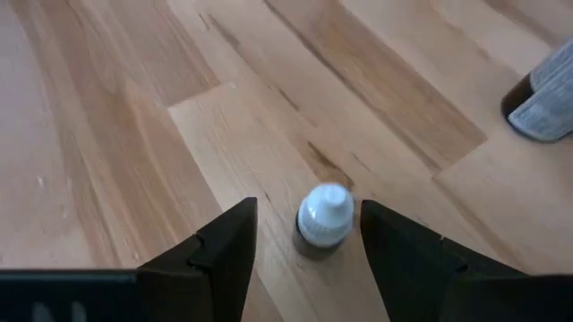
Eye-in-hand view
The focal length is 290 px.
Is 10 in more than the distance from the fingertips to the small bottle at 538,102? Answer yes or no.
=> Yes
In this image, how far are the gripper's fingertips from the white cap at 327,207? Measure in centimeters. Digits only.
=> 2.9
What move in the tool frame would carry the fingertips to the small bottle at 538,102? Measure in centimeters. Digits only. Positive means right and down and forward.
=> 10.6, -3.7, 3.9
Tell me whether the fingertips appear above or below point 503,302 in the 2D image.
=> Above
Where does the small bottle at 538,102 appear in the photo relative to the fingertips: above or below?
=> Above
